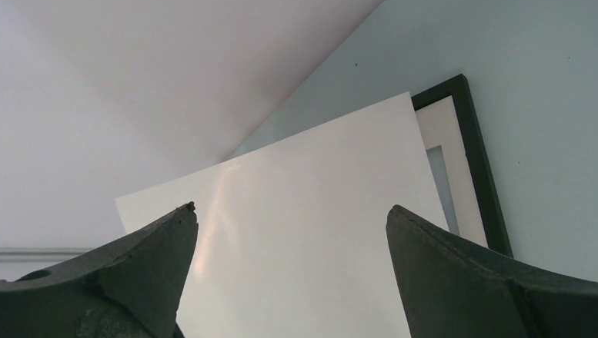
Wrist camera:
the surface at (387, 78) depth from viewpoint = 44.3 centimetres
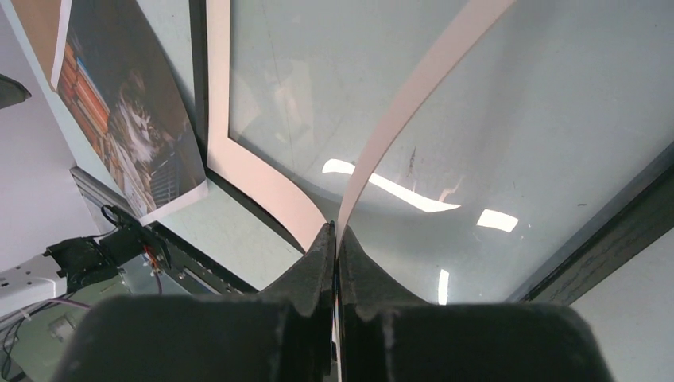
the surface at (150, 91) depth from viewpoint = 40.1 centimetres
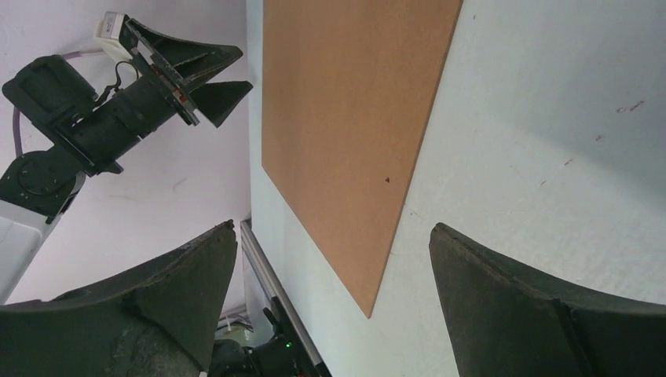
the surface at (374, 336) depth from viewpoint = 32.7 centimetres
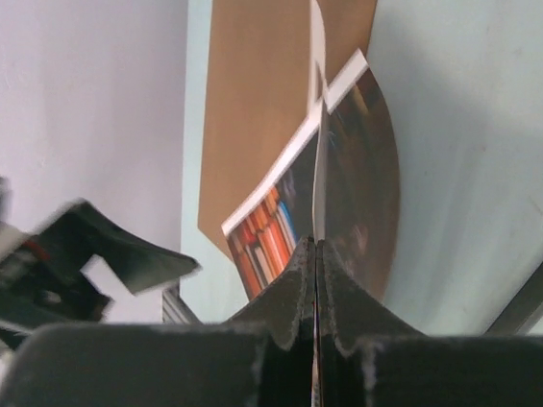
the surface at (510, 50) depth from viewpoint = 27.6 centimetres
